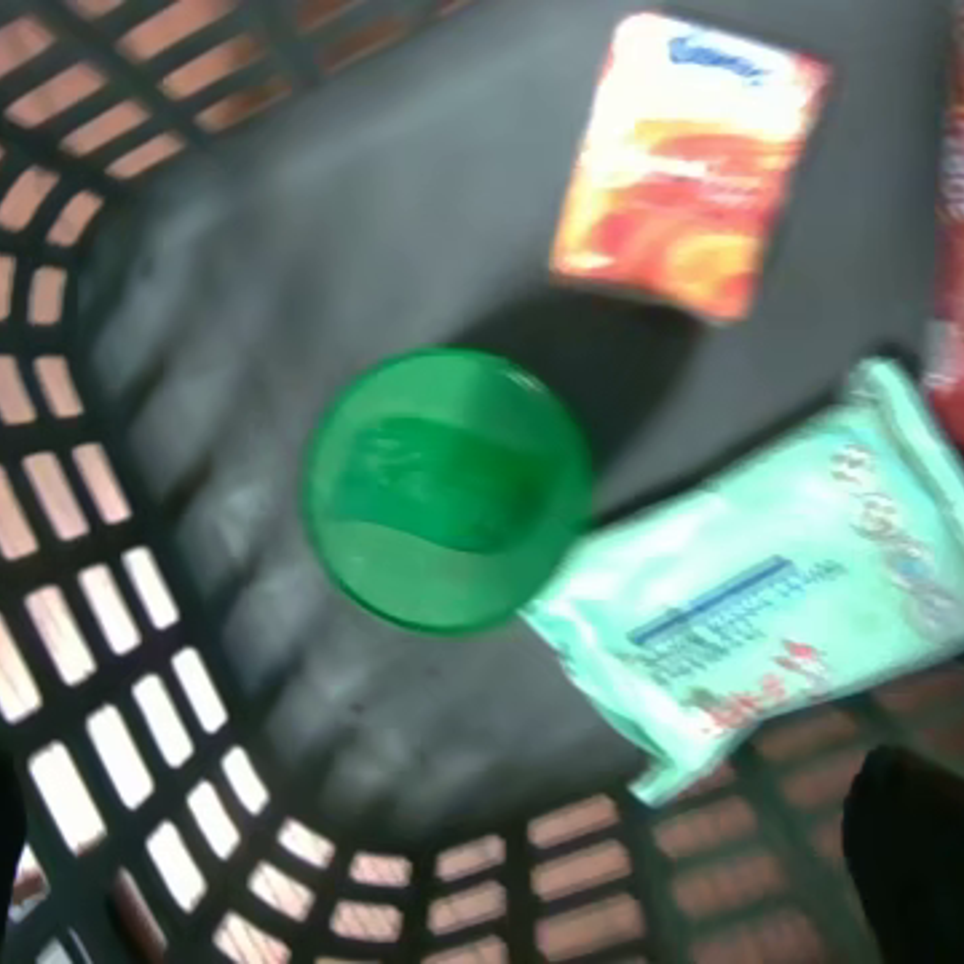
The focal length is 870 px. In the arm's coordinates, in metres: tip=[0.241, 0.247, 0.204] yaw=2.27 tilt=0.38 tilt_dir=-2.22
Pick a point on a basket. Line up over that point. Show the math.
Basket: pixel (6, 245)
Going straight down, the gripper lands at: (462, 598)
Offset right in the image ≈ -0.132 m
Offset up in the image ≈ 0.087 m
Image right, in the arm's axes = (cos(yaw), sin(yaw)) = (cos(2.27), sin(2.27)) = (-0.644, 0.765)
Image up, in the arm's axes = (-sin(yaw), cos(yaw)) = (-0.765, -0.644)
Move = offset right × image right + offset up × image up = -0.132 × (-0.644, 0.765) + 0.087 × (-0.765, -0.644) = (0.018, -0.157) m
Target = tip + move = (0.241, 0.247) + (0.018, -0.157) = (0.259, 0.090) m
Distance to move = √(0.018² + (-0.157)²) = 0.158 m
Lined up before moving (within 0.02 m)? 0.158 ≥ 0.02, so no
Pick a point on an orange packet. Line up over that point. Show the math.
Orange packet: pixel (708, 97)
Going straight down, the gripper lands at: (462, 598)
Offset right in the image ≈ 0.060 m
Offset up in the image ≈ 0.124 m
Image right, in the arm's axes = (cos(yaw), sin(yaw)) = (cos(2.27), sin(2.27)) = (-0.644, 0.765)
Image up, in the arm's axes = (-sin(yaw), cos(yaw)) = (-0.765, -0.644)
Move = offset right × image right + offset up × image up = 0.060 × (-0.644, 0.765) + 0.124 × (-0.765, -0.644) = (-0.134, -0.034) m
Target = tip + move = (0.241, 0.247) + (-0.134, -0.034) = (0.107, 0.213) m
Distance to move = √((-0.134)² + (-0.034)²) = 0.138 m
Lined up before moving (within 0.02 m)? 0.138 ≥ 0.02, so no
